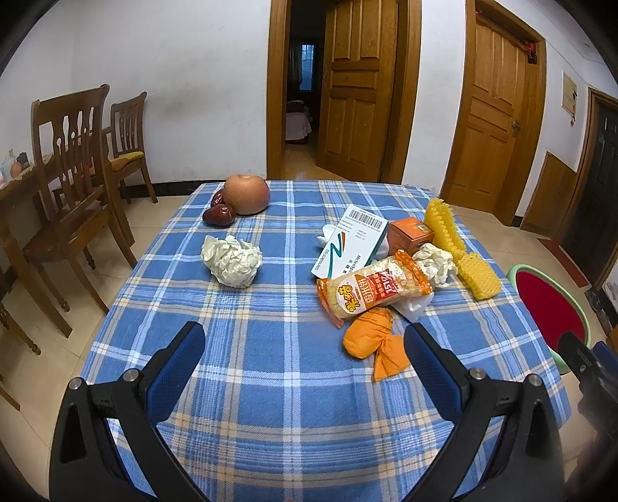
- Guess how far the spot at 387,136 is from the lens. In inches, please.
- It's 61.7 inches away.
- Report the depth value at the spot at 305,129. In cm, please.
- 308.1 centimeters, roughly.
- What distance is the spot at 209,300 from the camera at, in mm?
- Roughly 235 millimeters from the viewpoint.
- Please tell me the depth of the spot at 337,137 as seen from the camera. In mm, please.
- About 2014 millimeters.
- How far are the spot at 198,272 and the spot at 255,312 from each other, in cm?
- It comes to 9.7 centimeters.
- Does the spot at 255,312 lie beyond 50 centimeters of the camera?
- no
